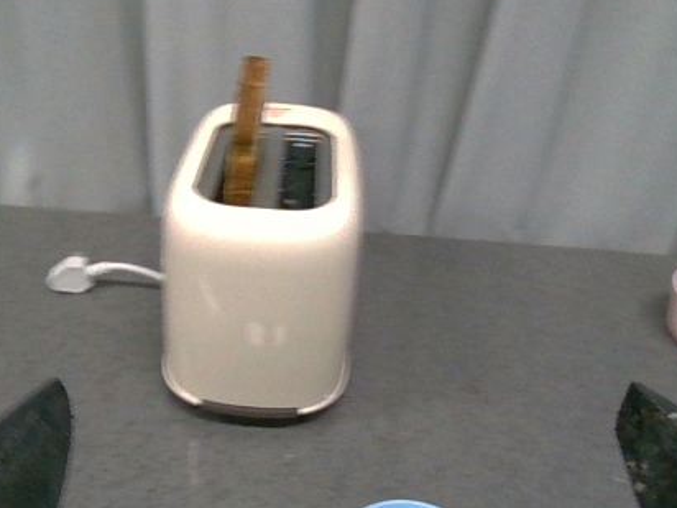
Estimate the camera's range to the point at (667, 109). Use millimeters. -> It's roughly 667 millimeters from the lens.
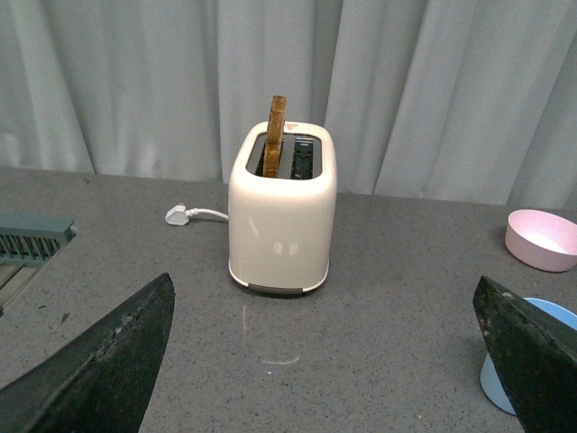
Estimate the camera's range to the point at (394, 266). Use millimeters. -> It's roughly 545 millimeters from the lens.
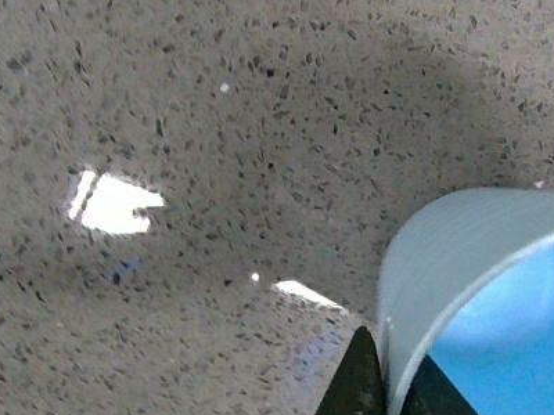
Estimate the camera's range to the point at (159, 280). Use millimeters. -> It's roughly 154 millimeters from the lens.
